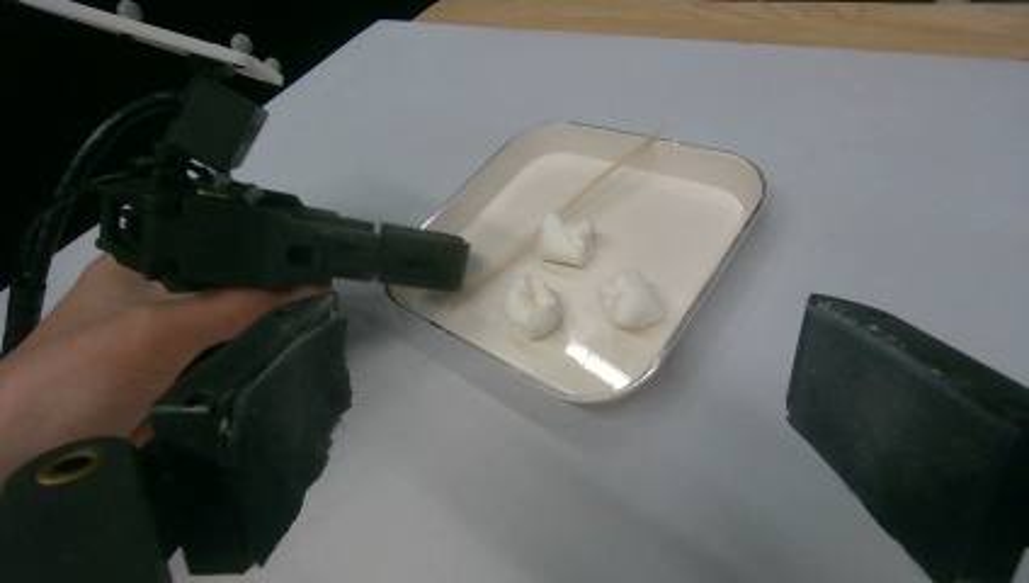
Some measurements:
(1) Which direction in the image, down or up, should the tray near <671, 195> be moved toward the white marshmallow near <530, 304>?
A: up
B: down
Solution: B
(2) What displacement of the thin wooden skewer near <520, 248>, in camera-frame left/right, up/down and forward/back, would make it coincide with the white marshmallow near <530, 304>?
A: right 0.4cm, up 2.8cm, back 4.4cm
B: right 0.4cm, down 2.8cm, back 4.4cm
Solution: B
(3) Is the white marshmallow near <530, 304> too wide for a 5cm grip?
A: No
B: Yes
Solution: A
